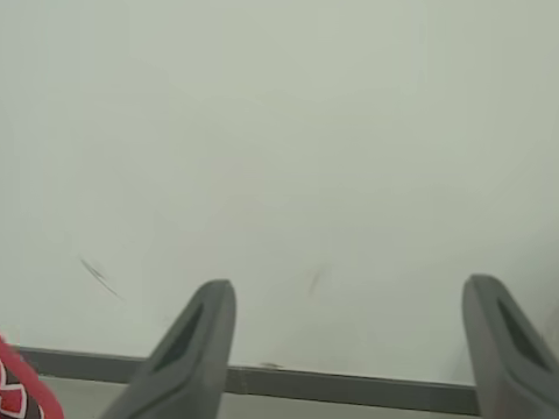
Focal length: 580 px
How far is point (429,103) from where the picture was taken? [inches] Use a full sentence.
Measured from the camera, point (429,103) is 18.0in away.
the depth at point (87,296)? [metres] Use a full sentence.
Point (87,296) is at a depth of 0.677m.
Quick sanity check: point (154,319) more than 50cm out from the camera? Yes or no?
Yes
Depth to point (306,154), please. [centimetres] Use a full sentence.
Measured from the camera, point (306,154) is 51.0cm away.
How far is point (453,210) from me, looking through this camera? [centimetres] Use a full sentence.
The range from the camera to point (453,210) is 49.9cm.
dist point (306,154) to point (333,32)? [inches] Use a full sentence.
Point (306,154) and point (333,32) are 4.1in apart.
